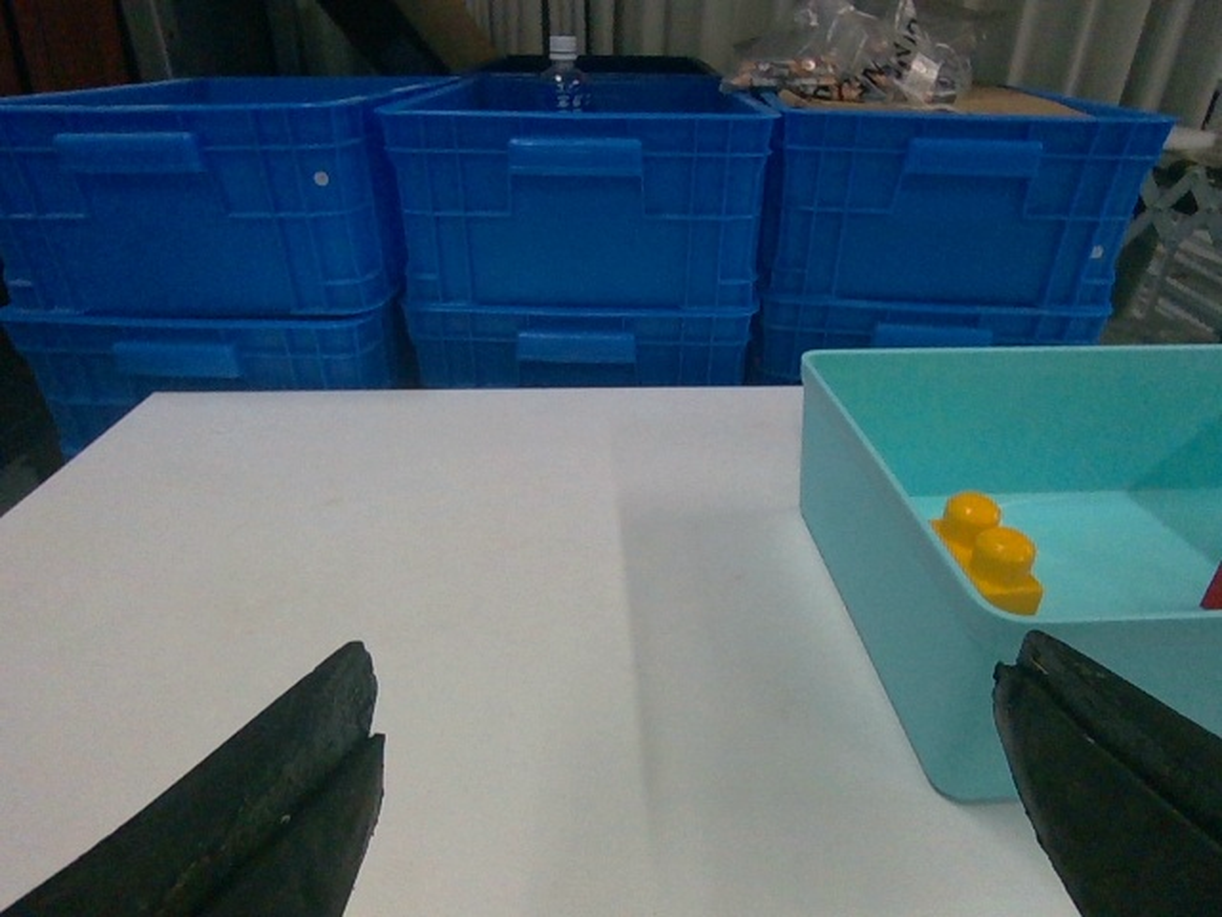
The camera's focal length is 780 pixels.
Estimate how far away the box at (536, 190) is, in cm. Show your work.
True span ≈ 28.8 cm
Edge pixels: (400, 188), (761, 194)
Span in pixels = √((761 - 400)² + (194 - 188)²) = 361 px
Depth = focal length · true span / span in pixels = 780 · 28.8 / 361 = 62.2 cm
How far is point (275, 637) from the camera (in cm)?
38.3
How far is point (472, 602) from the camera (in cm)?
40.6
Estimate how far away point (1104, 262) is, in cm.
67.1
